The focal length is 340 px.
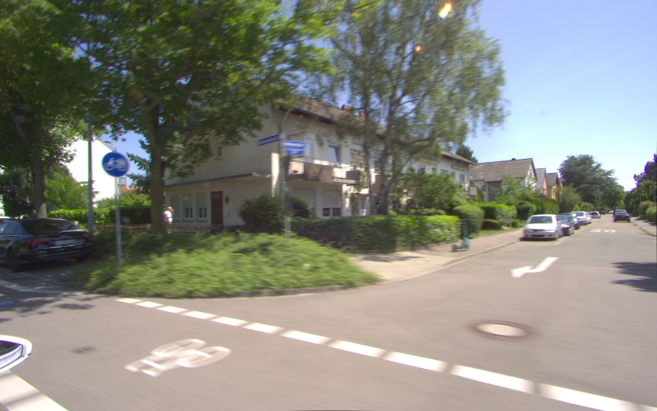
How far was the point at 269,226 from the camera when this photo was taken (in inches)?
514

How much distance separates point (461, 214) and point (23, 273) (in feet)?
61.4

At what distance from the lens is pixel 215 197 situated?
66.7ft

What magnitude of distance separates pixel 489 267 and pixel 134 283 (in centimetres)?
957

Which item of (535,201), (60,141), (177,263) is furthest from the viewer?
(535,201)

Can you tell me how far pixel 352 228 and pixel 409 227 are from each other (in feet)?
8.36

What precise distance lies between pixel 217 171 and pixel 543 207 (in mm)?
36227

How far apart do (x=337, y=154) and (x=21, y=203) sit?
85.5ft

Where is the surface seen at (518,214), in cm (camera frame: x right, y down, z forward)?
(1979, 26, 3498)

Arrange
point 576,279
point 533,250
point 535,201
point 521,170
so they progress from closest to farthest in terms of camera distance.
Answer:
point 576,279 → point 533,250 → point 535,201 → point 521,170

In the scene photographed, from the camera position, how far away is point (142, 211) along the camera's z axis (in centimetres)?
2327

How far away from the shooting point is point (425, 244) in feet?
46.6

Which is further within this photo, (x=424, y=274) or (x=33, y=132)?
(x=33, y=132)

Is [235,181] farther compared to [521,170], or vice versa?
[521,170]

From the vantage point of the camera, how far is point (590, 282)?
772 cm

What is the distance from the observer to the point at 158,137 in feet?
37.0

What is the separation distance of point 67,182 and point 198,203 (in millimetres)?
12952

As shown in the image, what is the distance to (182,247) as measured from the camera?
28.9ft

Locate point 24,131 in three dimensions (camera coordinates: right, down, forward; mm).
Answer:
(-14312, -3647, 15789)

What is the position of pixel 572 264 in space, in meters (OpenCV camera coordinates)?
(7.49, 1.57, 10.31)

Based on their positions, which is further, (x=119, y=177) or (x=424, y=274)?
(x=424, y=274)

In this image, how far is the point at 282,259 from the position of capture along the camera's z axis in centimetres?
788

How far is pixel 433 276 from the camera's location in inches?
350
